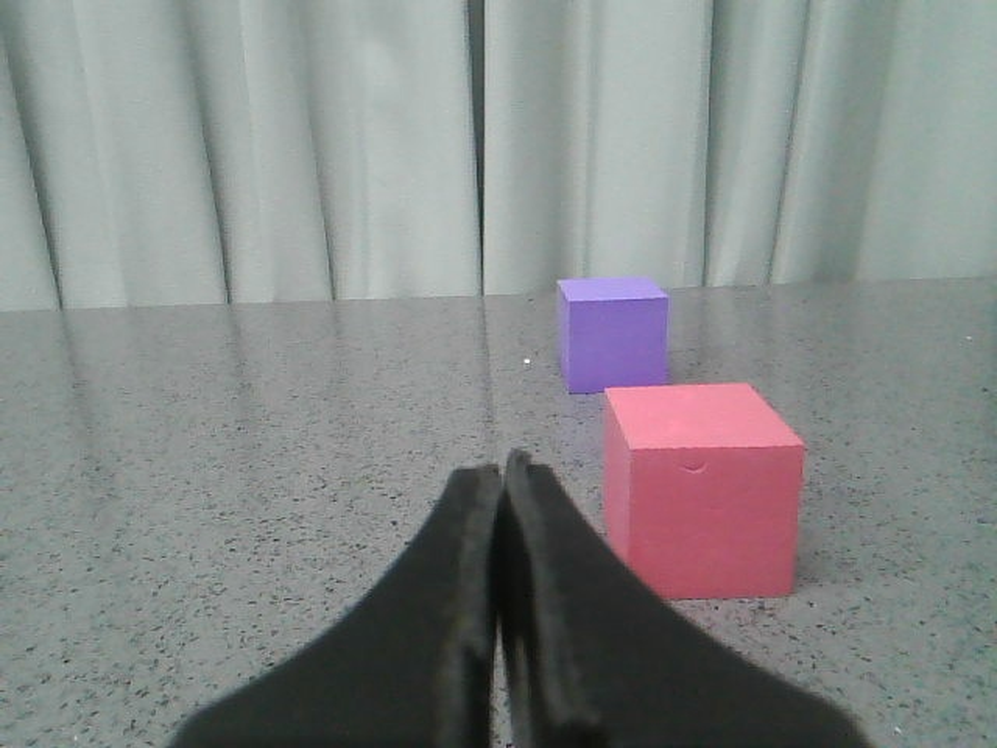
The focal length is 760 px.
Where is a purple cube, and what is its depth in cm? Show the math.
Pixel: (611, 318)
Endpoints: (560, 335), (665, 335)
Apparent size = 665 − 560 = 105 px
Physical size ≈ 6.4 cm
Distance from the camera = focal length × physical size ÷ apparent size = 760 × 6.4 ÷ 105 = 46.3 cm
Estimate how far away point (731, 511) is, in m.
0.266
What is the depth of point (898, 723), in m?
0.219
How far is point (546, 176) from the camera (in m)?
0.705
